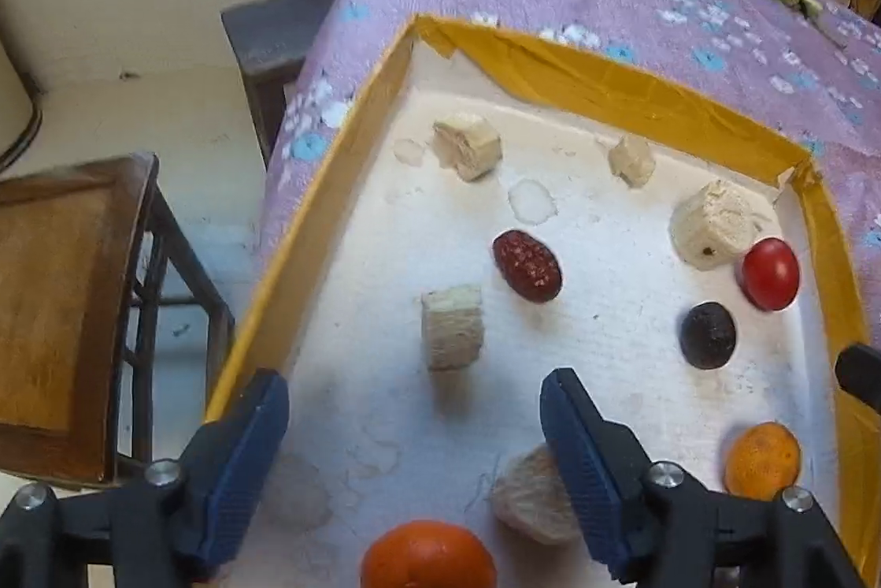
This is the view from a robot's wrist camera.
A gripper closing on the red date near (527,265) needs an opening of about 2.0 cm.
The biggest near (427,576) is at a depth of 9.7 cm.
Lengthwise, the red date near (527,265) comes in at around 3.0 cm.
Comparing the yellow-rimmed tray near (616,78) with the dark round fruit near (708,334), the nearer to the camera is the dark round fruit.
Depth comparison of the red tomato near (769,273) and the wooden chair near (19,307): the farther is the wooden chair.
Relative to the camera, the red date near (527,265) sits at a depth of 16.7 cm.
